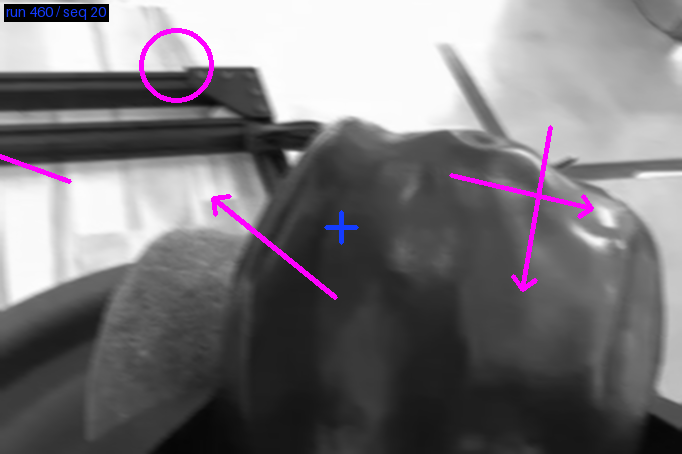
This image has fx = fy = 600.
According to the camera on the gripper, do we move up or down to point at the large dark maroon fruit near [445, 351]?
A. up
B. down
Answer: A
